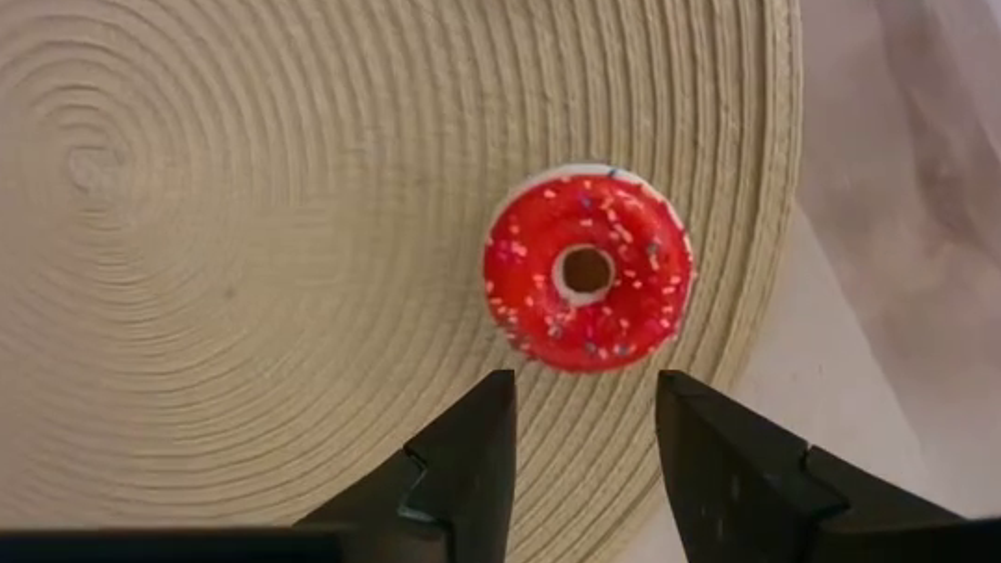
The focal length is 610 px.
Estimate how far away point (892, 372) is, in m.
0.160
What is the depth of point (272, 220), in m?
0.167
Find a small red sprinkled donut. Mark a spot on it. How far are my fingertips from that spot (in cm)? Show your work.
Where the fingertips would meet: at (600, 404), depth ≈ 10.9 cm
Small red sprinkled donut: at (587, 259), depth ≈ 13.6 cm
Ahead = object depth − fingertip depth = 13.6 − 10.9 = 2.7 cm
Right of the fingertips ≈ 0.0 cm
Down from the fingertips ≈ -2.8 cm
Straight-line distance = √(ahead² + right² + down²) = √(2.7² + 0.0² + (-2.8)²) = 3.9 cm
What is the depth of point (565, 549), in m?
0.180
